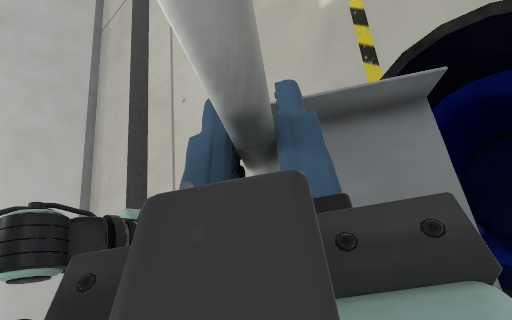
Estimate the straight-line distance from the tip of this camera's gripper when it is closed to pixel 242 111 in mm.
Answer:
67

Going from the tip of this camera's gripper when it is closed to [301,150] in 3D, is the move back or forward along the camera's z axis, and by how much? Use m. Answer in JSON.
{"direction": "back", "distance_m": 0.051}

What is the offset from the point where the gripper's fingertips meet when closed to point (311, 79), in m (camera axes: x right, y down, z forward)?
(0.230, -0.310, 1.155)

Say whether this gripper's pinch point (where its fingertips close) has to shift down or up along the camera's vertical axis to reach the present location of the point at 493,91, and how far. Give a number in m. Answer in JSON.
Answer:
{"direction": "up", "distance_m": 0.114}

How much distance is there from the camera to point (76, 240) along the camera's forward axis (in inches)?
13.76

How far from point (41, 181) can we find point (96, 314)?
3.019 m

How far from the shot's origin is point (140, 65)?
8.288ft

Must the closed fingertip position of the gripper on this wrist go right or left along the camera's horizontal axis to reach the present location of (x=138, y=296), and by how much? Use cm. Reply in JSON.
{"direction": "left", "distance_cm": 1.7}

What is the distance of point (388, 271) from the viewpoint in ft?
0.200

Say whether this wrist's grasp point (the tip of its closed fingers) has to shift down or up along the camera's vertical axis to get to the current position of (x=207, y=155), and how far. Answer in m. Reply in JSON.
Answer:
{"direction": "down", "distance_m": 0.022}

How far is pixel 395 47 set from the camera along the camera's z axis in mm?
1084

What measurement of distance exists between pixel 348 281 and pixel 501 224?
0.968m

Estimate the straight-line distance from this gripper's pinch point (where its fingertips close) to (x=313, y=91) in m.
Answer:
1.189

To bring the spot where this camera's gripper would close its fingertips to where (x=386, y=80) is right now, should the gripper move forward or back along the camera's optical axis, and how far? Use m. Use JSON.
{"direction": "forward", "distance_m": 0.213}

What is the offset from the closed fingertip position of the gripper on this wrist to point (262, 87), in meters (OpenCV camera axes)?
(0.002, 0.004, -0.069)

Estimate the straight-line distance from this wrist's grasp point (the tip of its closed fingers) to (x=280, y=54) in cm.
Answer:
138.9

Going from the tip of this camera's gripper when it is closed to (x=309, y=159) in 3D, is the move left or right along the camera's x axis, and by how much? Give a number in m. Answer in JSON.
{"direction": "right", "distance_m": 0.017}

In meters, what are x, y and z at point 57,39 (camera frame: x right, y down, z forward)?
(-1.885, -1.144, 3.001)

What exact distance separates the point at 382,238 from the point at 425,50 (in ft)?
1.748

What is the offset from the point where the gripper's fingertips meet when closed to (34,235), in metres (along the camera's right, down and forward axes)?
(-0.217, 0.098, 0.153)
